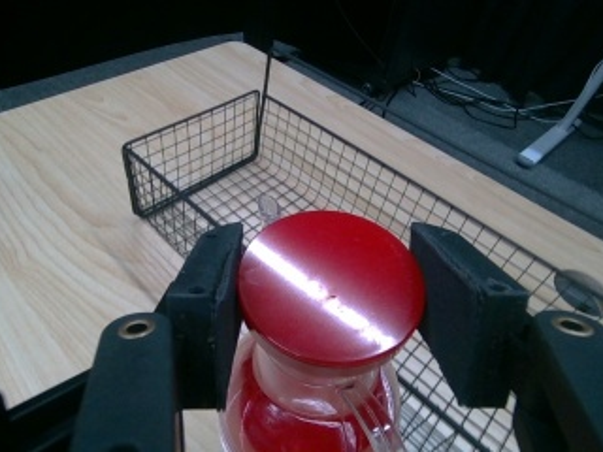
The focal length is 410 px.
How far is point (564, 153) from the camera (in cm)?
165.6
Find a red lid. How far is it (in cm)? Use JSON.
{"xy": [330, 283], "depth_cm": 8.0}
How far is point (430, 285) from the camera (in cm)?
8.5
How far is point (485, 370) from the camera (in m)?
0.071
